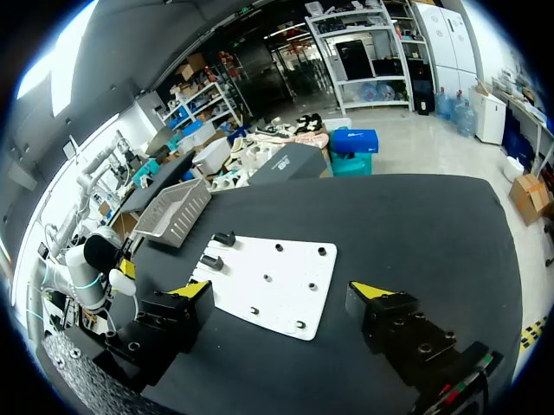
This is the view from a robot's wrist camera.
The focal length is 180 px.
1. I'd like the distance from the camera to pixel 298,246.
About 31.6 cm.
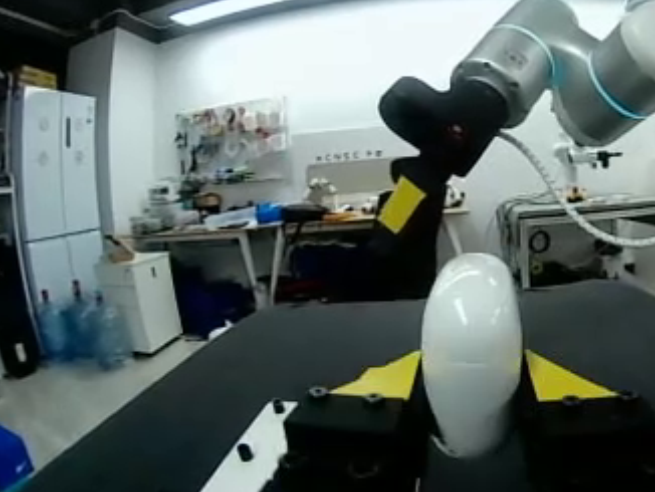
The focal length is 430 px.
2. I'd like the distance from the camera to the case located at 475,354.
About 9.7 cm.
